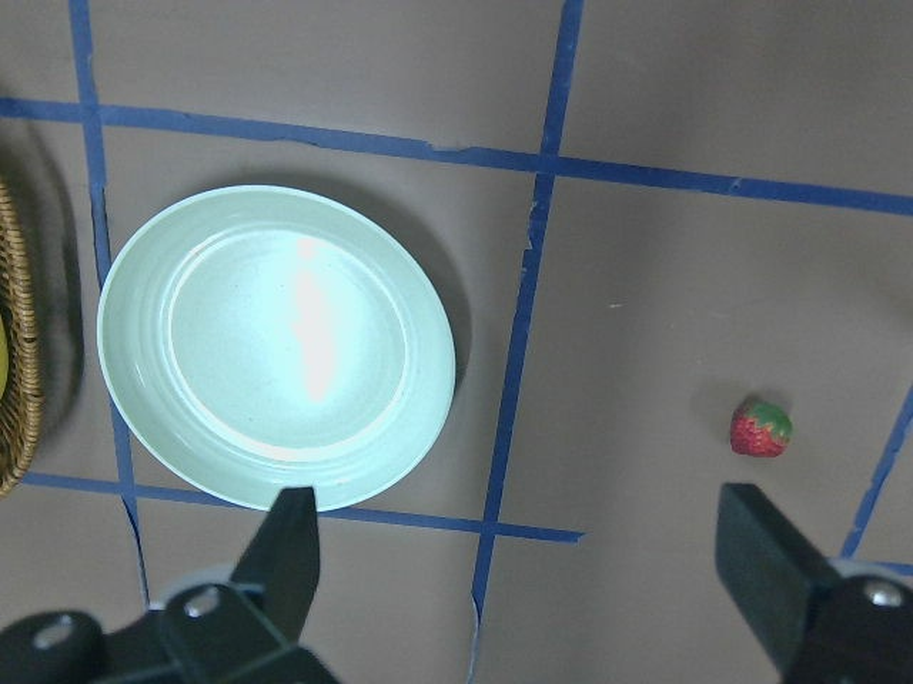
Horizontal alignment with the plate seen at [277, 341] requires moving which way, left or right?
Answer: left
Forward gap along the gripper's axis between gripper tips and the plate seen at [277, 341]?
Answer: Looks like 8.8 inches.
